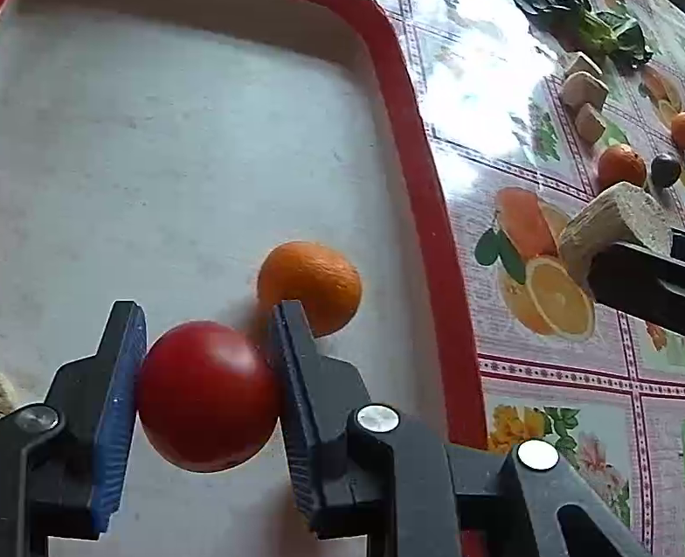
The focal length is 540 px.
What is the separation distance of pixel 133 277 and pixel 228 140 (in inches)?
3.16

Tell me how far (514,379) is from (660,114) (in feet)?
1.281

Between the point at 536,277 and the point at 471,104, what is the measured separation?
0.399 ft

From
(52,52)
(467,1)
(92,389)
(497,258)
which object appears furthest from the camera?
(467,1)

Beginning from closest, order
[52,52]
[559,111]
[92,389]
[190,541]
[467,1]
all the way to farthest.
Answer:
1. [92,389]
2. [190,541]
3. [52,52]
4. [559,111]
5. [467,1]

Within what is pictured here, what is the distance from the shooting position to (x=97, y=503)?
2.70 inches

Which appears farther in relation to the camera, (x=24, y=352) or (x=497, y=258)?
(x=497, y=258)

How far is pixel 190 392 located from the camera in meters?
0.098

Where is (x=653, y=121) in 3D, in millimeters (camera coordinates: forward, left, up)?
(438, -306, 127)

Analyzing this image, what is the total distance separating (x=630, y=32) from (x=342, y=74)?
0.388m

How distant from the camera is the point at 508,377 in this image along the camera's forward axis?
8.78 inches

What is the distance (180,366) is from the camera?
3.95 inches

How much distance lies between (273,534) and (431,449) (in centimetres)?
9.5

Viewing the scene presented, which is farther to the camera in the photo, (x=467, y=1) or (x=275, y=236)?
(x=467, y=1)

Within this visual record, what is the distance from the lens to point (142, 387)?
0.100m

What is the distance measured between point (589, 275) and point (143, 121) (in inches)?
7.19

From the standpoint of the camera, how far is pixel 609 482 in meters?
0.217

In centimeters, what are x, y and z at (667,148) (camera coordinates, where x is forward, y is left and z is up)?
(42.3, -30.7, 9.8)

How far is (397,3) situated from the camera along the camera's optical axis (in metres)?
0.354

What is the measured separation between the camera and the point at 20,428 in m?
0.071

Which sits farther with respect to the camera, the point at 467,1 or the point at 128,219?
the point at 467,1

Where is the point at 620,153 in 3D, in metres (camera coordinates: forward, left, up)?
(0.314, -0.187, 0.070)

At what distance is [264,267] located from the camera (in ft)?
0.574
